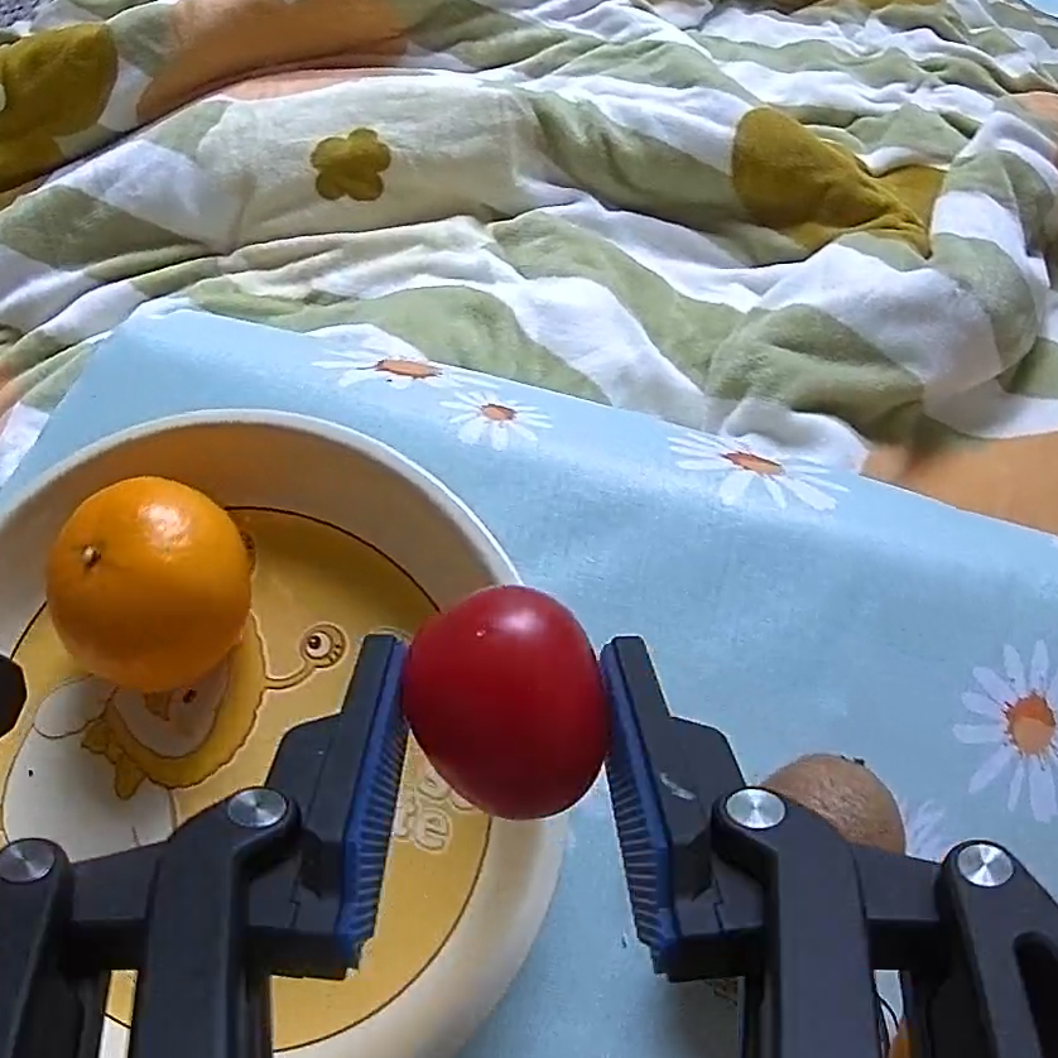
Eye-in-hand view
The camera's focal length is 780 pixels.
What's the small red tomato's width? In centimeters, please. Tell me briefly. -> Best guess: 3 cm.
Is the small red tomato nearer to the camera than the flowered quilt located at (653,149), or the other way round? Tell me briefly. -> Should be the small red tomato.
